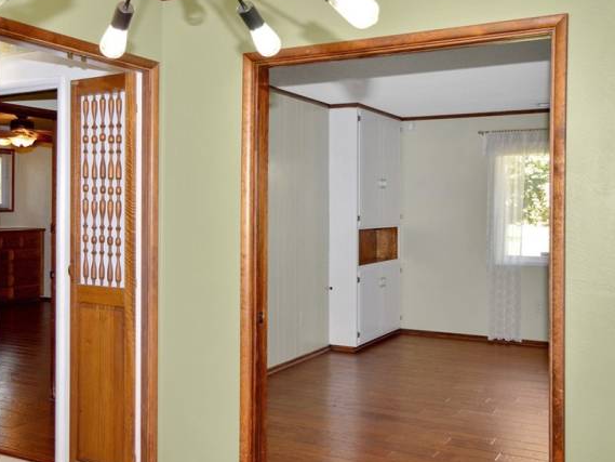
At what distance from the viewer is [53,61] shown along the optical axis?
11.7 ft

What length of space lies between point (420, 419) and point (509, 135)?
12.3ft

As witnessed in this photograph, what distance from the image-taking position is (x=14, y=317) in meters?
8.82

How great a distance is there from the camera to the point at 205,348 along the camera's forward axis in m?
3.32

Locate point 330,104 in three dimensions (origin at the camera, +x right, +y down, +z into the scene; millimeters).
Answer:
(220, -1235, 7035)

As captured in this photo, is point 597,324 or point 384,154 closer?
point 597,324

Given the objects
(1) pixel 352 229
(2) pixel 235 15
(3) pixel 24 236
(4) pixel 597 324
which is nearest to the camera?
(4) pixel 597 324

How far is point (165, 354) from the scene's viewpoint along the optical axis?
3.41m

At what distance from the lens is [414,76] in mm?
5477

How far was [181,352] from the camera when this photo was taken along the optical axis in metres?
3.37

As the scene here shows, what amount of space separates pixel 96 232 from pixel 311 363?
3.37 m

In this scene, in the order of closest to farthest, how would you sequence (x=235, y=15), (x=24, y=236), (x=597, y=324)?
1. (x=597, y=324)
2. (x=235, y=15)
3. (x=24, y=236)

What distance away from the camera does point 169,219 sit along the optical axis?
3.38 meters

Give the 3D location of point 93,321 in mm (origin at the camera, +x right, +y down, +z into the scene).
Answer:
(-1104, 469, 3660)

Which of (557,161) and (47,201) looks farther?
(47,201)

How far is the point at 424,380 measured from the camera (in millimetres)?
6057

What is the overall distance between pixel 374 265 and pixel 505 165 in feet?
5.75

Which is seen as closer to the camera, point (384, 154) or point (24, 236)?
point (384, 154)

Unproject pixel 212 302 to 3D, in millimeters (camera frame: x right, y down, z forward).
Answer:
(-437, 328, 3294)

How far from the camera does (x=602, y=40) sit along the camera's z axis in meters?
2.54

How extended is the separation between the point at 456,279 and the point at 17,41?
20.0 feet

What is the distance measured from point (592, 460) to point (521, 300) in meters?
5.21

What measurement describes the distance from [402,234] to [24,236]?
525 centimetres
